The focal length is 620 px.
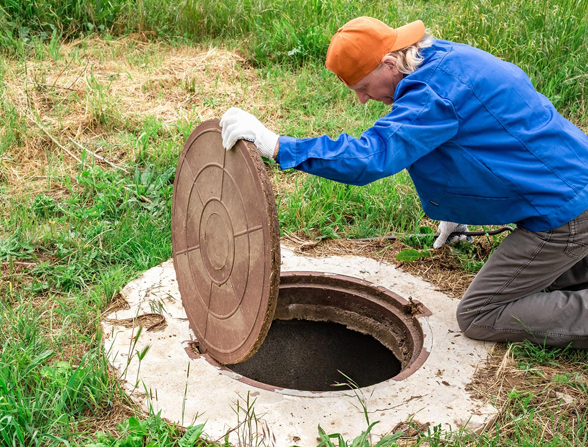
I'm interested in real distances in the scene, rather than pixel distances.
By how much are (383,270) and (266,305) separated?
1377 mm

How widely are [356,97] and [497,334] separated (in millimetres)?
3187

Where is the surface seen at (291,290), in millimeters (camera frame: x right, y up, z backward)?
(-12, -383, -3551)

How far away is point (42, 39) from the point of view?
5957 millimetres

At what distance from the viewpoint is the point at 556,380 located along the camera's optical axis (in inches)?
107

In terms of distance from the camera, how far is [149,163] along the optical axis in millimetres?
4578

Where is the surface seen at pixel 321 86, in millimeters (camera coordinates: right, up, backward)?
(250, 1253, -5699)

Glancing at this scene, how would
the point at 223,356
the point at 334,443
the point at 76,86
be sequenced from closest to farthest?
the point at 334,443 < the point at 223,356 < the point at 76,86

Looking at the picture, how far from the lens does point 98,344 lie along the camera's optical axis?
2723 millimetres

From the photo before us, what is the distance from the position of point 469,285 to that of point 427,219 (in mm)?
1062

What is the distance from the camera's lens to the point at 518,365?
2.82 metres

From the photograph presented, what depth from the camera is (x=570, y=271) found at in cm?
324

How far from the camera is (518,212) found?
2814 mm

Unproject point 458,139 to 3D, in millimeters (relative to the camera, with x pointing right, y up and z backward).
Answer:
(695, 354, -2641)

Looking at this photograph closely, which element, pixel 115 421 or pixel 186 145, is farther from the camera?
pixel 186 145

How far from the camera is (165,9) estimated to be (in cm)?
636

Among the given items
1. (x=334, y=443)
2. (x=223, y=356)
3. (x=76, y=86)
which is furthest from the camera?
(x=76, y=86)

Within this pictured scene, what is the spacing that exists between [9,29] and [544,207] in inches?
206

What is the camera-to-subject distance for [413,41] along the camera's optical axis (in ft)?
8.64

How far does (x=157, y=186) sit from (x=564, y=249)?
2.69 meters

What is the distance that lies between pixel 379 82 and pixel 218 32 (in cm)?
420

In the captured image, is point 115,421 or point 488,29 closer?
point 115,421

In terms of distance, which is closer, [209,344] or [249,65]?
[209,344]
